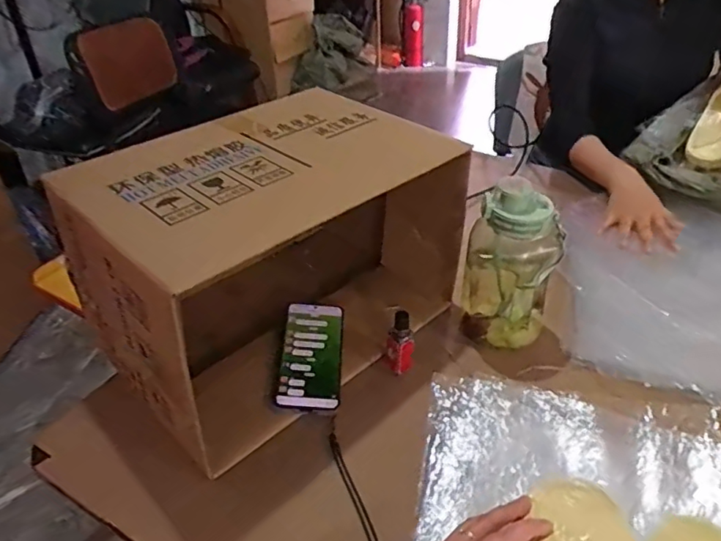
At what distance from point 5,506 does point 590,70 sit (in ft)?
5.278

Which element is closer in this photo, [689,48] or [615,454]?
[615,454]

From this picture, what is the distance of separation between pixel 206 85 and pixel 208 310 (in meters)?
1.986

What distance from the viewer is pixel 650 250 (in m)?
0.884

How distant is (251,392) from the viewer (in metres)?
0.643

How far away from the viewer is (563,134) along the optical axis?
1216 millimetres

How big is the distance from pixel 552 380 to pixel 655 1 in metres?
0.811

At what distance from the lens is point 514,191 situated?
63.8 centimetres

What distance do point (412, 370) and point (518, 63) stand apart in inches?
46.85

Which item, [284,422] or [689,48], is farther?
[689,48]

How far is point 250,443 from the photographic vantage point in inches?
23.75

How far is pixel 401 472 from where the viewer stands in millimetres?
625

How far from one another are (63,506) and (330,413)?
3.265ft

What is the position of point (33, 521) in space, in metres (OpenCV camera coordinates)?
(-0.741, 0.569, 1.275)

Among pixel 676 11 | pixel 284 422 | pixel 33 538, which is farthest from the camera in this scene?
pixel 33 538

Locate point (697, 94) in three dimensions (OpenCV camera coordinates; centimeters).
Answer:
(63.2, -32.9, 105.5)

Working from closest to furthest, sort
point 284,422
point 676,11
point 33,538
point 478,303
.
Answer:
1. point 284,422
2. point 478,303
3. point 676,11
4. point 33,538

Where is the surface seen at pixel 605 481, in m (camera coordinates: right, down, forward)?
(0.244, 0.211, 0.561)

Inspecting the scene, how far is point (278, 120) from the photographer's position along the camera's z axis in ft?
2.340

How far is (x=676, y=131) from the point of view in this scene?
1060 mm

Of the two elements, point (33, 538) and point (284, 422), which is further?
point (33, 538)

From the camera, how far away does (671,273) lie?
0.838 meters

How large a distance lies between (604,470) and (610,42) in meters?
0.872
